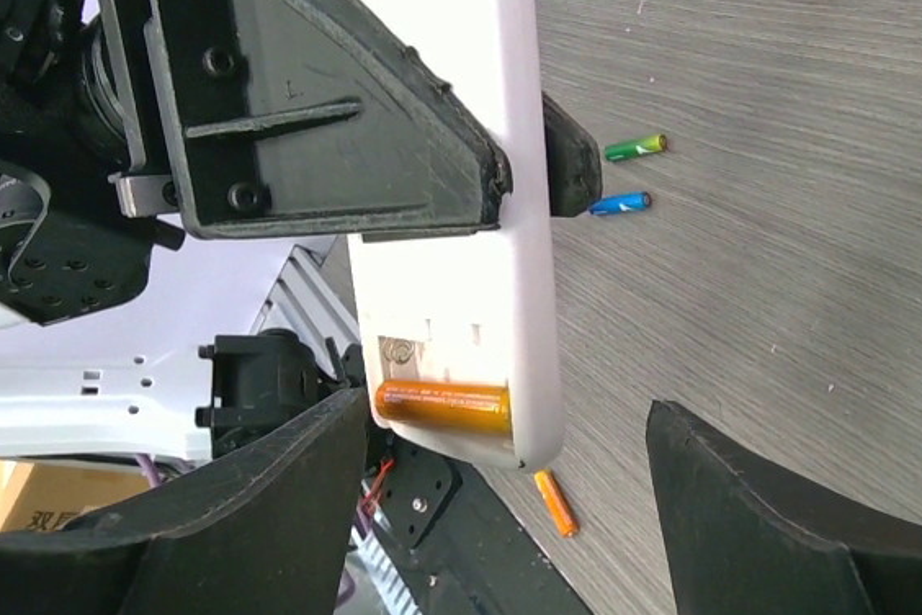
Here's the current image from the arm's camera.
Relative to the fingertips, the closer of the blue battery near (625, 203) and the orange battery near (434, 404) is the orange battery.
